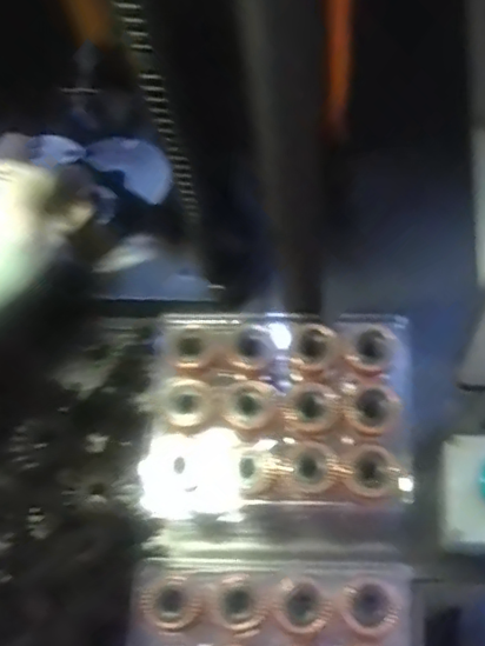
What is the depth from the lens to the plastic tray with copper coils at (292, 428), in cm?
50.9
